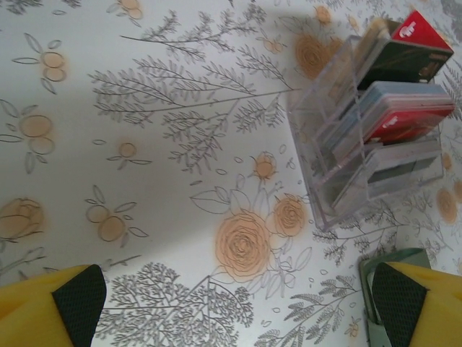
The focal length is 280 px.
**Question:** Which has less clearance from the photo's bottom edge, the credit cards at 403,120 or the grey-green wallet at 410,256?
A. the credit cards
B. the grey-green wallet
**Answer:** B.

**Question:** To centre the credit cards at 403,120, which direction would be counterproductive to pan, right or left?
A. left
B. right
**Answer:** A.

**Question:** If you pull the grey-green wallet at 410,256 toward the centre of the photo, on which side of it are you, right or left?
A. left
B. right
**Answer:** A.

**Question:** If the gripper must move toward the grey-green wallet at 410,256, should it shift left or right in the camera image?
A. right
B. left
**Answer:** A.

